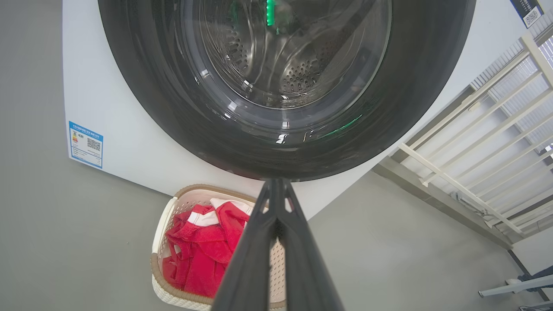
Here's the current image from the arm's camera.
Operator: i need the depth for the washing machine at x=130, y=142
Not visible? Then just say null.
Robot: 0.436 m
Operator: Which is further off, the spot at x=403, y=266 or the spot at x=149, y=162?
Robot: The spot at x=403, y=266
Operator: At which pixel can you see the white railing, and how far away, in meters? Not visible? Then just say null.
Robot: x=458, y=188, 1.499 m
